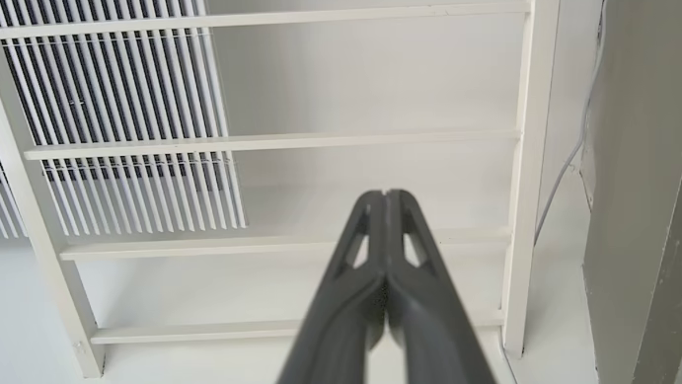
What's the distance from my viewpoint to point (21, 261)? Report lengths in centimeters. ~112.9 centimeters
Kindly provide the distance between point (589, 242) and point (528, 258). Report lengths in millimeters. ~198 millimeters
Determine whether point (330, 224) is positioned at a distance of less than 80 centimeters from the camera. no
